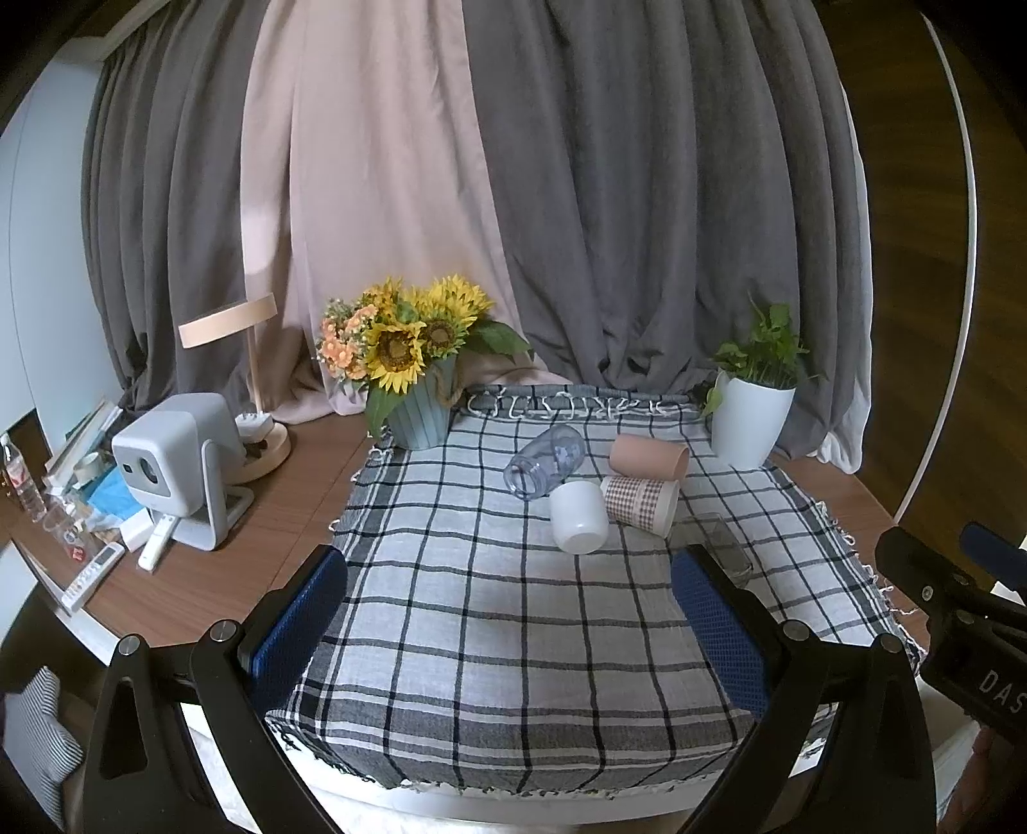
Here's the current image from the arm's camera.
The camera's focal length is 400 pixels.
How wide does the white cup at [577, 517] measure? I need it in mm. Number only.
64
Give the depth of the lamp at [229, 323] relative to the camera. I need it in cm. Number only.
44.0
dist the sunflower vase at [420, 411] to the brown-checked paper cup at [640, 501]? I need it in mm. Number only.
349
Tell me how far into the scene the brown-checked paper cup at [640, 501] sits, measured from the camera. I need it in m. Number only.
0.441
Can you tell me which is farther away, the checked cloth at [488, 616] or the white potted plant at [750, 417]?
white potted plant
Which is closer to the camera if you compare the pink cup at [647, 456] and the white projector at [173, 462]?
white projector
